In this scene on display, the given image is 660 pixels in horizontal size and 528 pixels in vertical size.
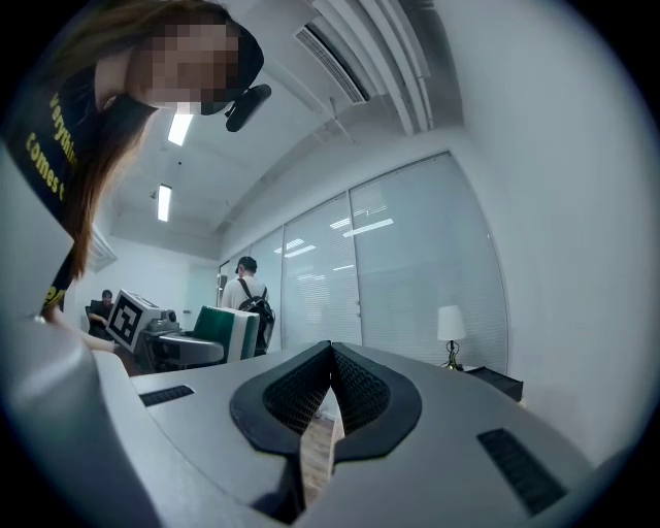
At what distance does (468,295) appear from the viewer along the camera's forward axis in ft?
2.750

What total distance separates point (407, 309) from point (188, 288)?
15.284 ft

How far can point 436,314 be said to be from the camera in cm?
93.9

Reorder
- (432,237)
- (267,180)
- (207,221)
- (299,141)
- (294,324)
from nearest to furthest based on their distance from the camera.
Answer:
(432,237)
(294,324)
(299,141)
(267,180)
(207,221)

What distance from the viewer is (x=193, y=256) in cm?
333.0

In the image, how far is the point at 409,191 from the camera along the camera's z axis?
4.020 ft

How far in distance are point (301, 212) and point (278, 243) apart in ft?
1.845

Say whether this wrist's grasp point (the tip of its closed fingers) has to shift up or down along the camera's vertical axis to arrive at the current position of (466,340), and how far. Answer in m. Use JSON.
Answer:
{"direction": "down", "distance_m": 0.468}

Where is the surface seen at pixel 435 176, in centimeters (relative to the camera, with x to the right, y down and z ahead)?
(91.1, -74.8, 110.3)

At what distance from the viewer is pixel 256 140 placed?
1788mm

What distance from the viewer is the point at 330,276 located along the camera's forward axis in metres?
1.532

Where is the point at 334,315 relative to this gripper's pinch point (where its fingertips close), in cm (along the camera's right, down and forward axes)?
(4.2, 43.7, 130.7)

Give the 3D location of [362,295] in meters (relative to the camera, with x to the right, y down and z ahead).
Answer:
(0.270, 0.280, 1.301)

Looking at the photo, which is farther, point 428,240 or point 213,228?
point 213,228

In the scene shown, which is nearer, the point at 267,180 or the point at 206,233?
the point at 267,180

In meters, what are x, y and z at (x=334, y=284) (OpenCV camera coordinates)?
(0.036, 0.206, 1.487)

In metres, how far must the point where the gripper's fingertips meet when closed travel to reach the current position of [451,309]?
0.899

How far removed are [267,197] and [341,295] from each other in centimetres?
246.1

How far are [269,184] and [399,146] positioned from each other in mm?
2494

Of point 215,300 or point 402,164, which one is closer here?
point 402,164

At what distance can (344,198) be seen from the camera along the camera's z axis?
5.370 ft

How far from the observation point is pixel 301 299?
1.700 metres

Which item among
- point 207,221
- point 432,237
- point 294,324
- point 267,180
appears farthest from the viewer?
point 207,221

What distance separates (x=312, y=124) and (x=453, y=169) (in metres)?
1.795

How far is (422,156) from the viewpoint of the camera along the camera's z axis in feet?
3.871

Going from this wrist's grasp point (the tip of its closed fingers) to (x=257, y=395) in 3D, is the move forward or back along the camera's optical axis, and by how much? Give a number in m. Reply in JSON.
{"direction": "back", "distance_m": 0.054}

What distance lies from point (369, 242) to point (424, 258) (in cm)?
48.4
